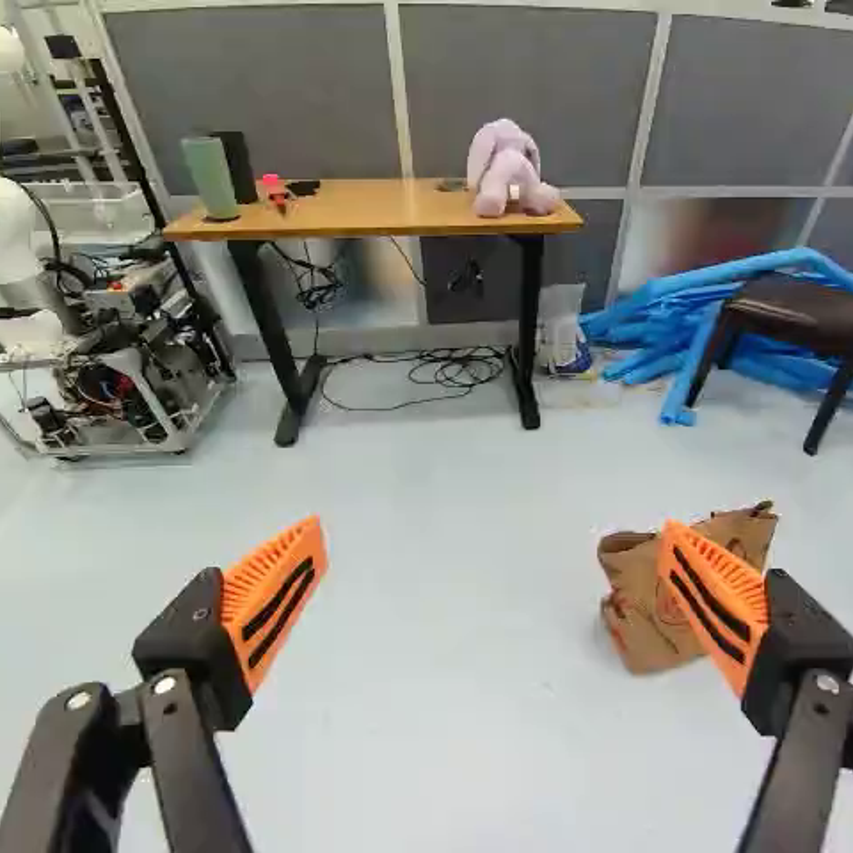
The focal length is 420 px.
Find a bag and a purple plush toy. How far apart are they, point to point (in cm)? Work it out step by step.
Bag: pixel (645, 622), depth: about 87.7 cm
Purple plush toy: pixel (510, 169), depth: about 110.9 cm
Offset across the image: about 112.4 cm
Depth offset = 110.9 - 87.7 = 23.2 cm
Total distance = sqrt(offset across the image^2 + depth offset^2) = sqrt(112.4^2 + 23.2^2) = 114.8 cm
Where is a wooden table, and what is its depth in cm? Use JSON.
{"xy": [374, 214], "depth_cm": 116.3}
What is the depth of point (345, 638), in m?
0.99
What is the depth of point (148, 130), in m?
1.29
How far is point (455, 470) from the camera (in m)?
1.41
